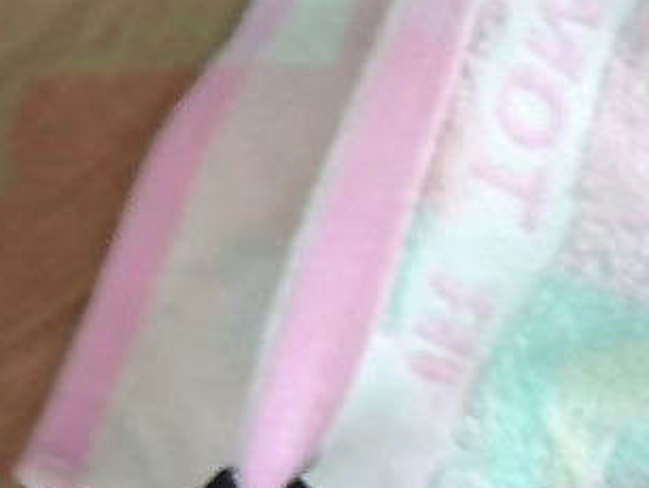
**How far is the surface at column 43, row 189 located from the surface at column 22, row 448 in inches?**
~2.5 inches

**Quick one: depth of the surface at column 151, row 440 in inches?**
~8.3 inches

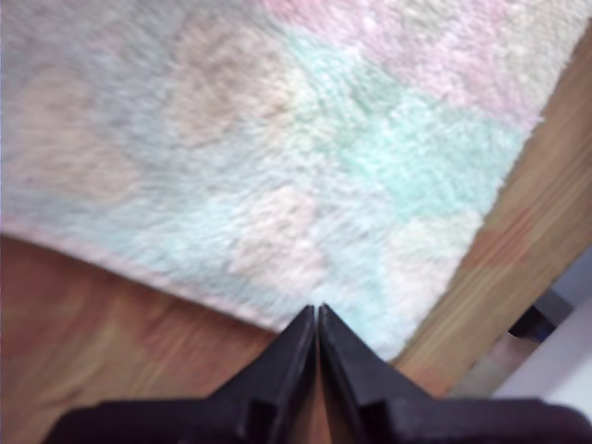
**How far is the surface at column 160, row 125 located from the surface at column 472, row 157 in inches?**
~3.6 inches

**Quick one: depth of the surface at column 310, row 48 in inches?**
~4.4 inches

